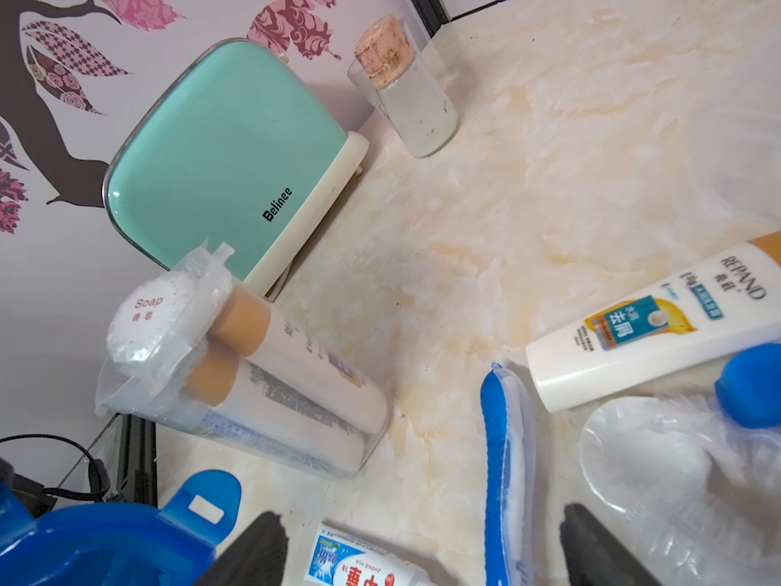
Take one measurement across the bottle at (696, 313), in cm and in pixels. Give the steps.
Real size: about 3.7 cm
Edge pixels: (681, 270), (712, 359)
Apparent size = sqrt((712 - 681)^2 + (359 - 270)^2) = 94 px
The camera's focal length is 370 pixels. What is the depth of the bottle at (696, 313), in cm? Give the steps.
Distance from the camera = focal length * real size / apparent size = 370 * 3.7 / 94 = 14.6 cm
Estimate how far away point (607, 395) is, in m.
0.176
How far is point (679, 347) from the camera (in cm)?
15.1
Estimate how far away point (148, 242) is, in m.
0.380
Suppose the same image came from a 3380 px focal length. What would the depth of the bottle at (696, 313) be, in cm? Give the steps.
Distance from the camera = focal length * real size / apparent size = 3380 * 3.7 / 94 = 133.0 cm
